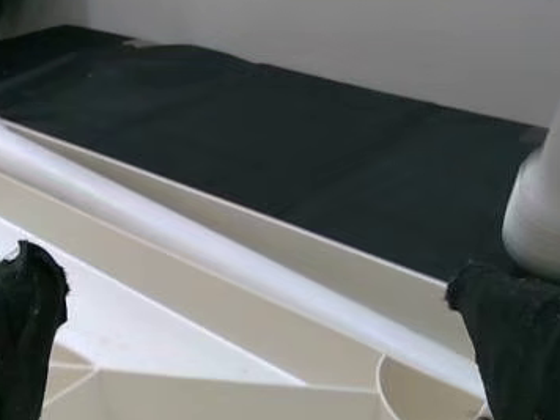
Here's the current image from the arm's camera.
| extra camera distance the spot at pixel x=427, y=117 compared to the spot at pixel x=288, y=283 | 29 cm |
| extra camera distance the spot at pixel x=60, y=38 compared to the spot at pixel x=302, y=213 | 40 cm |
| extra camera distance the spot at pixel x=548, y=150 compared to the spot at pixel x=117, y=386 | 10 cm |
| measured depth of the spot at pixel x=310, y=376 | 28 cm |
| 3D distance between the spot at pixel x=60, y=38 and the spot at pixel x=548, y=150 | 67 cm |
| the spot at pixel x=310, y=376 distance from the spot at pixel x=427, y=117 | 36 cm |
